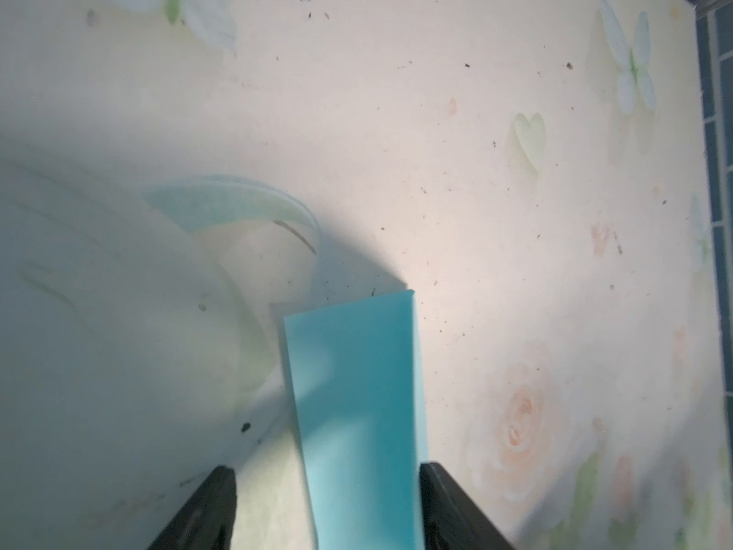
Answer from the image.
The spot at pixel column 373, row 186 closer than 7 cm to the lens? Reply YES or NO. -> NO
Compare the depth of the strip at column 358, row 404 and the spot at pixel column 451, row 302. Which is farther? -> The spot at pixel column 451, row 302 is the more distant one.
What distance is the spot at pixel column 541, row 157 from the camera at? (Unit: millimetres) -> 218 mm.
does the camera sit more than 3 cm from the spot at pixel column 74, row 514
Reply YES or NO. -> YES
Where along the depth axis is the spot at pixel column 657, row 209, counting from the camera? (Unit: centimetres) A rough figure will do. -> Roughly 34 cm from the viewpoint.
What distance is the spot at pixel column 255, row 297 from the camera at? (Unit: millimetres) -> 101 mm or so.
